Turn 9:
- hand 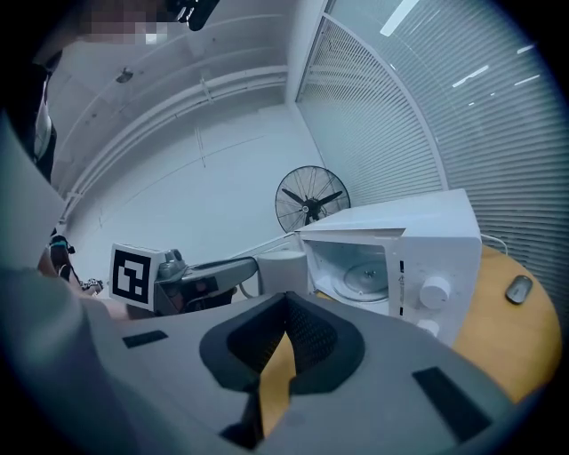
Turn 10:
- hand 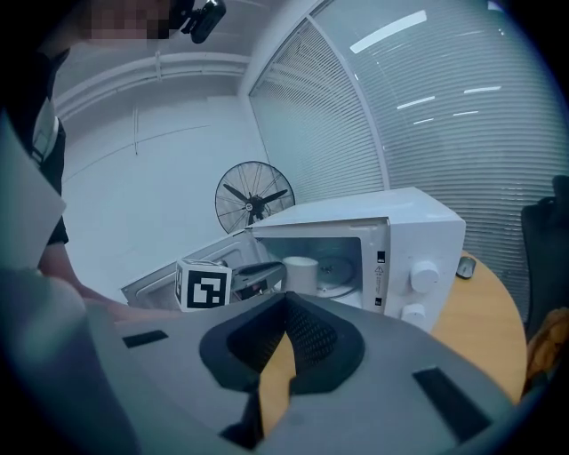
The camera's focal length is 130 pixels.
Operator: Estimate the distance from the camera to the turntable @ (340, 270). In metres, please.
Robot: 0.40m
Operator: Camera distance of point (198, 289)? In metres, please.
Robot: 0.15m
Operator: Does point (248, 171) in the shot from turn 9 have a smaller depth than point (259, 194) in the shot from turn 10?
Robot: no
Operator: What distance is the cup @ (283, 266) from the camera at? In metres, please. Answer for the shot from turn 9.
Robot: 0.19m
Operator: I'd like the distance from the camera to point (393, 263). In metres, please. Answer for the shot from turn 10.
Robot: 0.15m
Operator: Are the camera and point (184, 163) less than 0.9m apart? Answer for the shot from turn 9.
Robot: no
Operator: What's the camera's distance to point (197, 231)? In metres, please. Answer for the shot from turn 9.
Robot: 1.51m
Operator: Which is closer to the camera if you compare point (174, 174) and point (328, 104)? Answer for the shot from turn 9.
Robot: point (328, 104)
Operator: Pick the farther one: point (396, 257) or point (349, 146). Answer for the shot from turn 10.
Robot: point (349, 146)
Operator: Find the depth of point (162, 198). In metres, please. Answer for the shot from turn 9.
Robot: 1.42m
